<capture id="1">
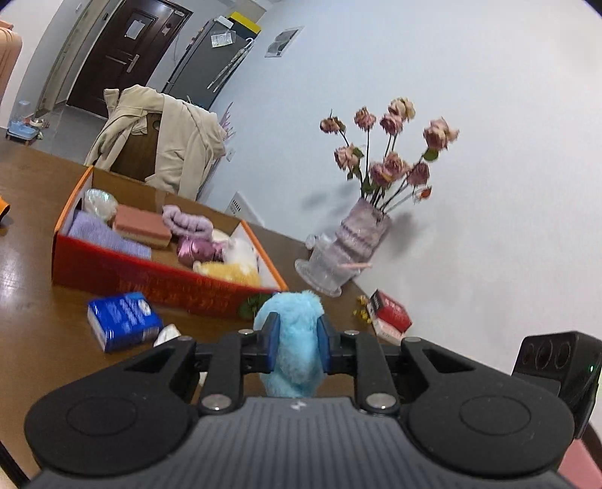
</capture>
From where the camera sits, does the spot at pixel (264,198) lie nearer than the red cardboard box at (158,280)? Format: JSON {"value": false}
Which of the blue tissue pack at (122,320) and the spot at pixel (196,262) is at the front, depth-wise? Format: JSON {"value": "blue tissue pack at (122,320)"}
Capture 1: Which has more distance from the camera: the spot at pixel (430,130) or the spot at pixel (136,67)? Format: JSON {"value": "spot at pixel (136,67)"}
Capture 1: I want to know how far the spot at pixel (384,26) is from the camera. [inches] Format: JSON {"value_in": 42.5}
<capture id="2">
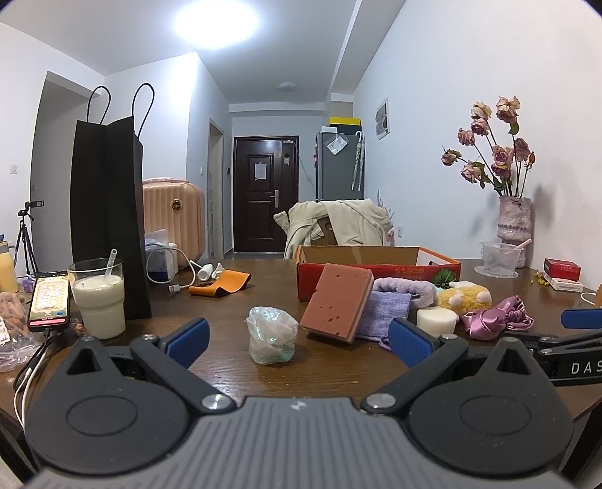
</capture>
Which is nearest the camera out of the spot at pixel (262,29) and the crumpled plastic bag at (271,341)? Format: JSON {"value": "crumpled plastic bag at (271,341)"}
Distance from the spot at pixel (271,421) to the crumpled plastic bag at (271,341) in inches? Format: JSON {"value_in": 9.6}
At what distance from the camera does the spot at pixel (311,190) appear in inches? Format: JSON {"value_in": 191.8}
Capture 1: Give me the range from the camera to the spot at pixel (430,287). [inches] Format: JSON {"value_in": 28.7}
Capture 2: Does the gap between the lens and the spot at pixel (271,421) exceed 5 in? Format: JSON {"value": false}
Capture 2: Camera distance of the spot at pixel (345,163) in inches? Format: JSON {"value_in": 124.7}
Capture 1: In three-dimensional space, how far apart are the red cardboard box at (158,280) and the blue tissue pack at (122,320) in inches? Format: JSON {"value_in": 2.7}
